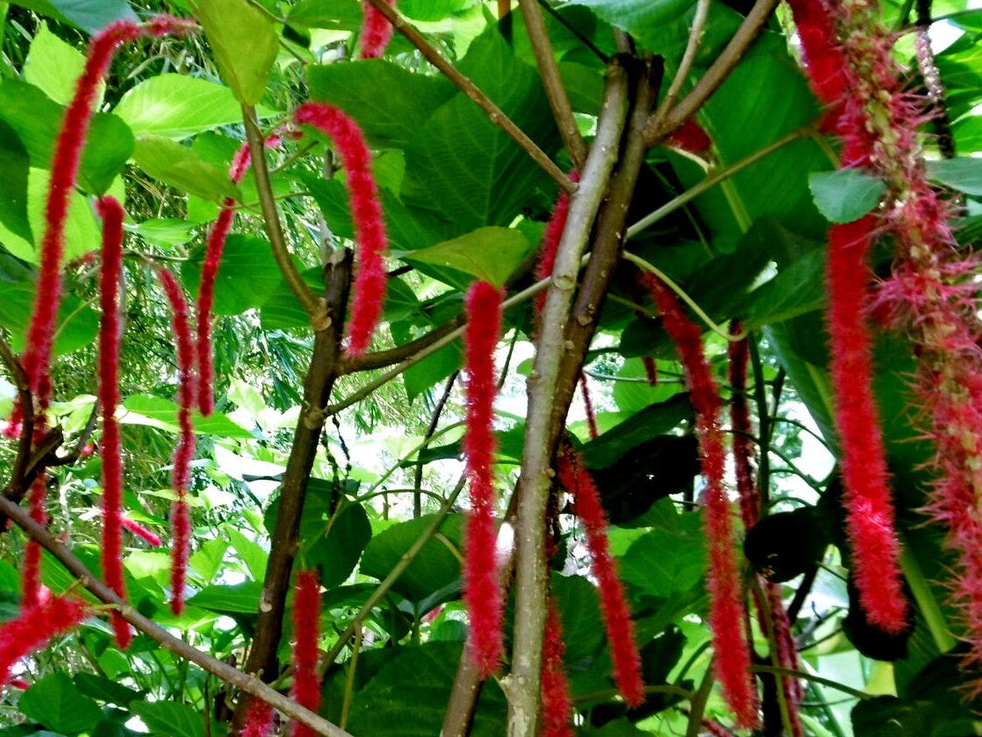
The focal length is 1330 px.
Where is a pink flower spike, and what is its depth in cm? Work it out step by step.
Location: (483, 475)
Endpoints: (480, 283), (483, 673)
Apparent span = √((483 − 480)² + (673 − 283)²) = 390 px
True span ≈ 21.2 cm
Depth = focal length × true span ÷ apparent span = 1330 × 21.2 ÷ 390 = 72.3 cm
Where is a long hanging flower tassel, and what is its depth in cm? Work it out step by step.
Location: (715, 514)
Endpoints: (661, 280), (747, 725)
Apparent span = √((747 − 661)² + (725 − 280)²) = 453 px
True span ≈ 29.2 cm
Depth = focal length × true span ÷ apparent span = 1330 × 29.2 ÷ 453 = 85.7 cm
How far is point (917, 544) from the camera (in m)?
0.96
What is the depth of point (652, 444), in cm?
112.9
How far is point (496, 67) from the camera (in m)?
1.00
